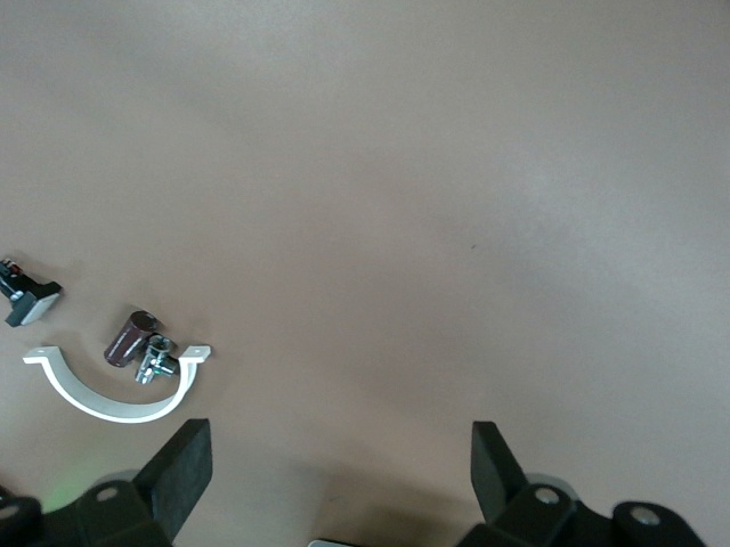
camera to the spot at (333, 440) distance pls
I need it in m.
Approximately 0.542 m.
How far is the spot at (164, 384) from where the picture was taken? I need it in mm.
510 mm or so.
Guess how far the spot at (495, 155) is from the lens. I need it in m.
Approximately 0.408 m.
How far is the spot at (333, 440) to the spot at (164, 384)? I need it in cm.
~21.0 cm
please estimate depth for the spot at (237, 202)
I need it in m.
The camera is 0.427 m from the spot at (237, 202).
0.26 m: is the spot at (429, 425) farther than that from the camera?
yes
